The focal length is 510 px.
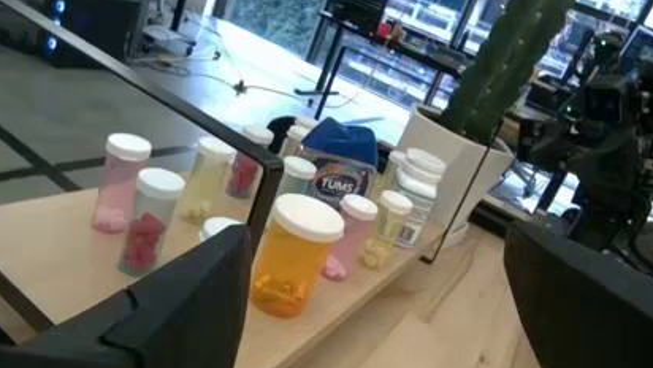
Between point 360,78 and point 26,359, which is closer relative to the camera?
point 26,359

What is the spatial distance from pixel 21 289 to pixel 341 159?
0.244 metres

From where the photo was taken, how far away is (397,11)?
15.142 feet

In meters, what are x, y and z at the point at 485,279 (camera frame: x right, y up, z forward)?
(0.183, -0.110, 0.594)

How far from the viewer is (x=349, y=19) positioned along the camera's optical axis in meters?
4.417

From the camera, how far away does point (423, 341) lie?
1.443ft

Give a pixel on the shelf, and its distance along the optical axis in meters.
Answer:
[27, 245], 0.303 meters

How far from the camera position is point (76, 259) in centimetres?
30.7

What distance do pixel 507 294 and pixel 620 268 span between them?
53.5 cm

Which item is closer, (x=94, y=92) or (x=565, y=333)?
(x=565, y=333)

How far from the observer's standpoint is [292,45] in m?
5.001

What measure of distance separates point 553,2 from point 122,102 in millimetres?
2924

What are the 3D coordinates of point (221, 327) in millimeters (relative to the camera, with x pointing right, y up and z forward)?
(-18, -24, 87)

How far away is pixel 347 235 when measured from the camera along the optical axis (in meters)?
0.376

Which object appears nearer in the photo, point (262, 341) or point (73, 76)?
point (262, 341)

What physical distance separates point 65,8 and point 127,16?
40.7 cm

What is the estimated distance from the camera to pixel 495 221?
2.489ft

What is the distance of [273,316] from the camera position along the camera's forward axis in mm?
324
